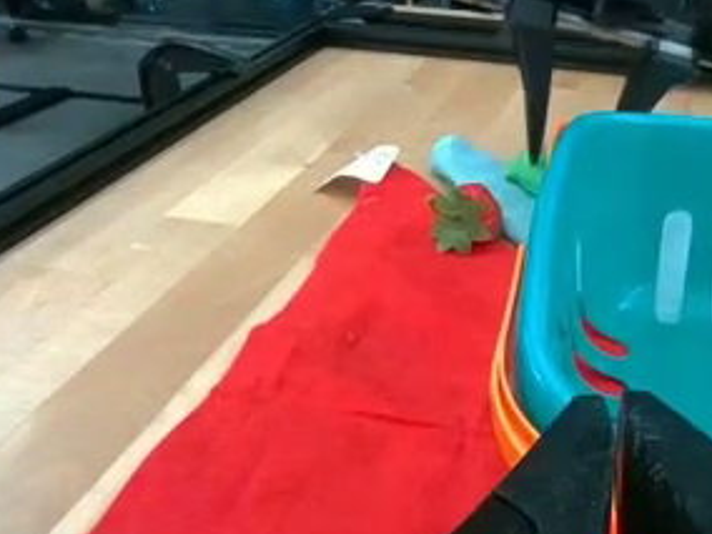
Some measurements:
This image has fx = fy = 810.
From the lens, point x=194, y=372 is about 0.348 meters away.
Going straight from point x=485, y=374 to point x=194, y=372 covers 0.117 meters.
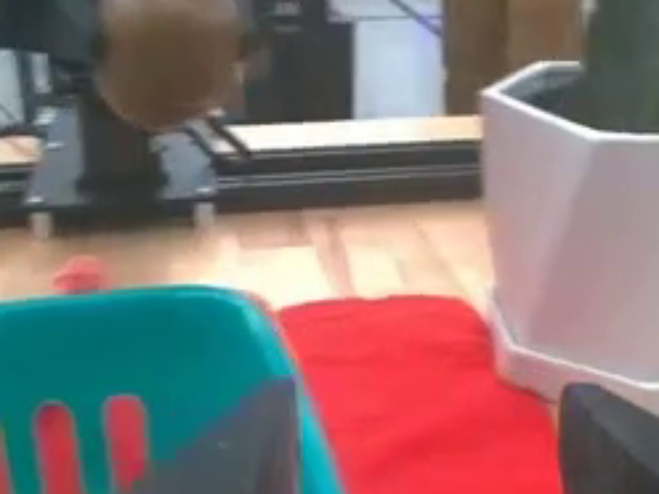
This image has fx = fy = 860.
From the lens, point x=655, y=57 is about 0.363 meters away.
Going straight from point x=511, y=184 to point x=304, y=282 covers 0.170 meters.
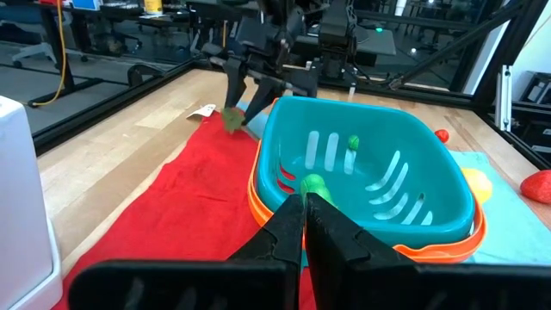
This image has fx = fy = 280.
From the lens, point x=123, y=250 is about 0.233 meters away.
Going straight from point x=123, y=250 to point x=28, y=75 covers 3.495 meters.
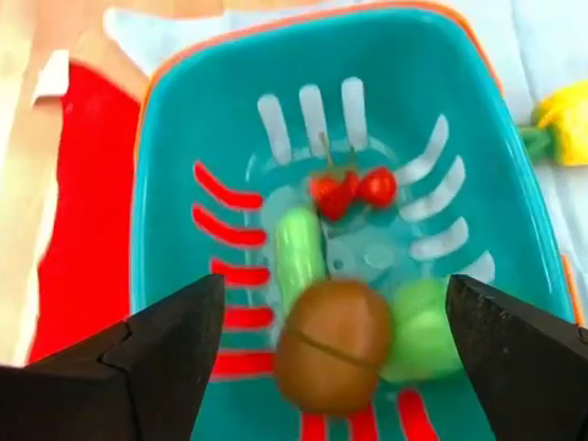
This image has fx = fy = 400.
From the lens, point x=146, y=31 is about 0.334 meters away.
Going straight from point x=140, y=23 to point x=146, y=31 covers 0.010 meters.
